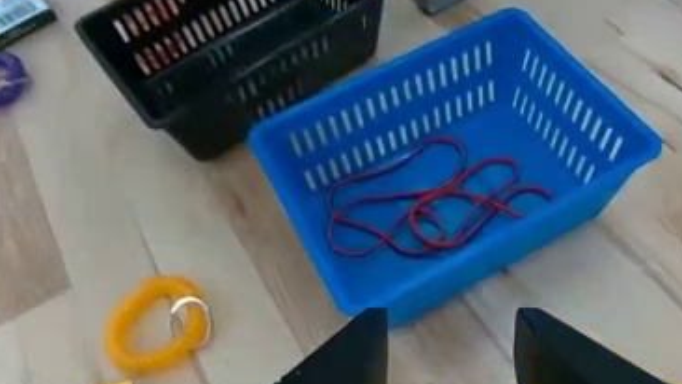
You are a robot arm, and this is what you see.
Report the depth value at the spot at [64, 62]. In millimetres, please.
Its depth is about 438 millimetres.
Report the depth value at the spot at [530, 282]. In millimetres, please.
Its depth is about 281 millimetres.
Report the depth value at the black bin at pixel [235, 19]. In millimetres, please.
Its depth is about 415 millimetres.
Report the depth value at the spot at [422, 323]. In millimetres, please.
Its depth is about 279 millimetres.
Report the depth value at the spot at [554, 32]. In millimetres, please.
Its depth is about 375 millimetres.
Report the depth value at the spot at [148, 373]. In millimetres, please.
Its depth is about 291 millimetres.
